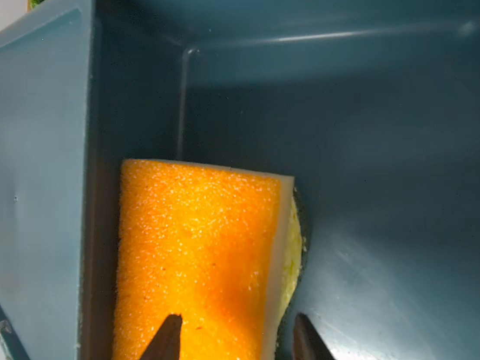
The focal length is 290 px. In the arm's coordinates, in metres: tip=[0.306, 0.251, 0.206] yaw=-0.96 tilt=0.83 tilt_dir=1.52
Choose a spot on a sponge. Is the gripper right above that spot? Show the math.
Sponge: at (192, 258)
Where the gripper would land: (239, 329)
Offset right in the picture ≈ -0.015 m
Offset up in the picture ≈ 0.020 m
Picture right, in the arm's axes = (cos(yaw), sin(yaw)) = (cos(-0.96), sin(-0.96)) = (0.574, -0.819)
Picture up, in the arm's axes = (-sin(yaw), cos(yaw)) = (0.819, 0.574)
Move = offset right × picture right + offset up × picture up = -0.015 × (0.574, -0.819) + 0.020 × (0.819, 0.574) = (0.008, 0.024) m
Goal = tip + move = (0.306, 0.251) + (0.008, 0.024) = (0.314, 0.275) m
Distance to move = √(0.008² + 0.024²) = 0.025 m
Lined up (within 0.02 m)? 0.025 ≥ 0.02, so no
